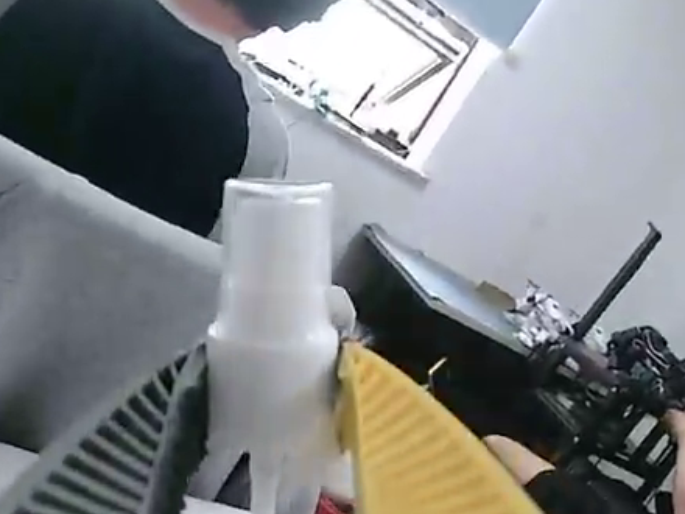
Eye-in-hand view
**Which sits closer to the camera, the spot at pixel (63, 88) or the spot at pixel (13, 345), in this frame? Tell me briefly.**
Closer: the spot at pixel (13, 345)

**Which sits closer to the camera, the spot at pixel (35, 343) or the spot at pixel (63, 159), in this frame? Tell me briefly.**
Closer: the spot at pixel (35, 343)

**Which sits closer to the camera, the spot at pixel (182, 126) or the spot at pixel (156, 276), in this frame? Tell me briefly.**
Closer: the spot at pixel (156, 276)

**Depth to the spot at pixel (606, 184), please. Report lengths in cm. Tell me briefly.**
Depth: 243.8 centimetres.

